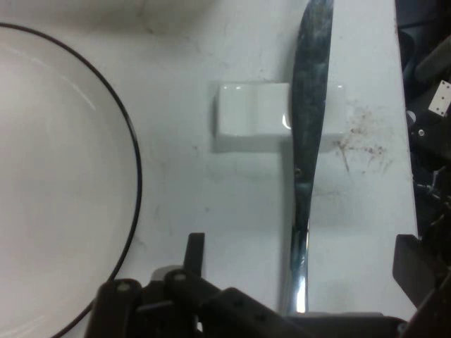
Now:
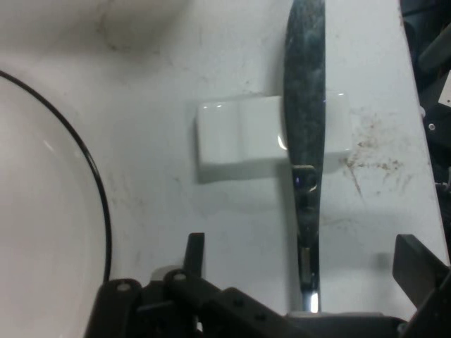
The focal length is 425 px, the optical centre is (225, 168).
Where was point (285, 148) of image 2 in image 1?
[289, 128]
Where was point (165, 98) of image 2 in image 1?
[190, 78]
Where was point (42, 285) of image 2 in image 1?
[76, 225]
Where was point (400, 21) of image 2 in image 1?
[395, 29]
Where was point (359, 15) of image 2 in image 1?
[361, 22]
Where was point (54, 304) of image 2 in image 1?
[85, 242]
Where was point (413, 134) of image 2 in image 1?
[397, 125]
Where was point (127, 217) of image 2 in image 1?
[151, 175]
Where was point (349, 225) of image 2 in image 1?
[337, 197]
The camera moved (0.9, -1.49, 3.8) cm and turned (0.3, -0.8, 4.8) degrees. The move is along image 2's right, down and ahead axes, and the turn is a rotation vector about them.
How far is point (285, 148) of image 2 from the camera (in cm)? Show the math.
Same point in image 1: (289, 128)
Lens distortion: small
With the camera's turn undone = (289, 128) rotated by (-0.3, 0.8, -4.8) degrees = (292, 125)
Disparity in y = 125 − 148 = -23 px
Pixels from centre = 125 − 168 = -43 px
Depth = (focal length × move down − pixels from centre × move ahead) / disparity = (425 × (-1.49) − (-43) × 3.8) / (-23) = (-633.25 − (-163.4)) / (-23) = -469.85 / (-23) = 20.4 cm
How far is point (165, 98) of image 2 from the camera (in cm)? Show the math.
Same point in image 1: (190, 78)
Lens distortion: small
With the camera's turn undone = (190, 78) rotated by (-0.3, 0.8, -4.8) degrees = (189, 83)
Disparity in x = 189 − 165 = 24 px
Pixels from centre = 189 − 225 = -36 px
Depth = (focal length × move right − pixels from centre × move ahead) / disparity = (425 × 0.9 − (-36) × 3.8) / 24 = (382.5 − (-136.8)) / 24 = 519.3 / 24 = 21.6 cm
